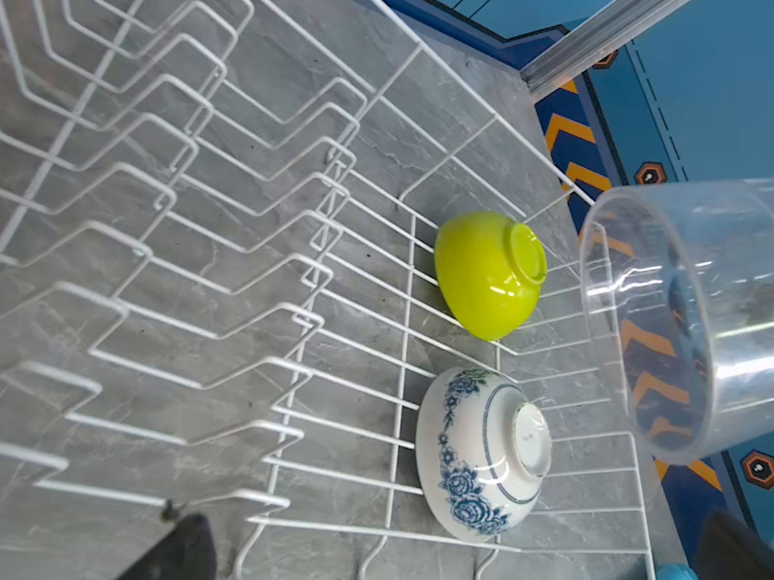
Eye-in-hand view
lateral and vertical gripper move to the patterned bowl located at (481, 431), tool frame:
0.017 meters to the right, 0.158 meters down
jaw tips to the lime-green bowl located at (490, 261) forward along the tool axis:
0.298 meters
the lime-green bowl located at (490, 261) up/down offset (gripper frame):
0.096 meters down
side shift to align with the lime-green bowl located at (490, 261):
0.029 meters to the right
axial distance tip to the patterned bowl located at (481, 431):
0.187 meters
